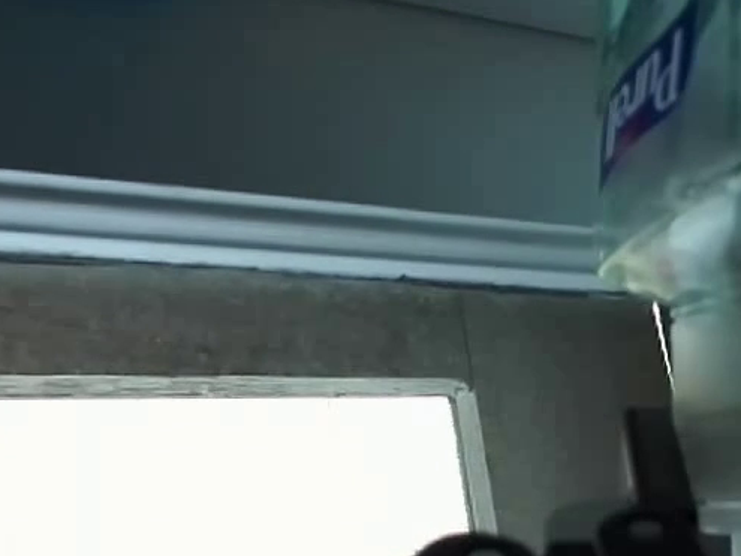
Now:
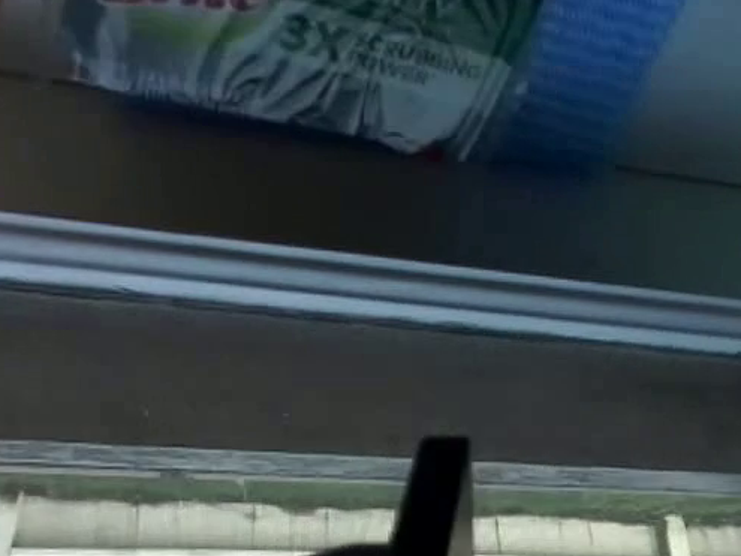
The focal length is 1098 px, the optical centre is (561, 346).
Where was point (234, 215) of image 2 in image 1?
out of view
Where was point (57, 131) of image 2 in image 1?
out of view
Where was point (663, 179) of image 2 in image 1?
out of view
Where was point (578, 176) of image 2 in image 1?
out of view
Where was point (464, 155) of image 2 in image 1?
out of view
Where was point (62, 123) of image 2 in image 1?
out of view
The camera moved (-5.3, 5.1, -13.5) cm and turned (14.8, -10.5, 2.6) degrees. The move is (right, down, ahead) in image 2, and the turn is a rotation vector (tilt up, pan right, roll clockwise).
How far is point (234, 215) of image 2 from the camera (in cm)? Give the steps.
Match in image 1: out of view, so can't triangulate
Estimated depth ≈ 33.9 cm
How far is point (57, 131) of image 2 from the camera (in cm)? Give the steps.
Match in image 1: out of view, so can't triangulate
Estimated depth ≈ 34.0 cm
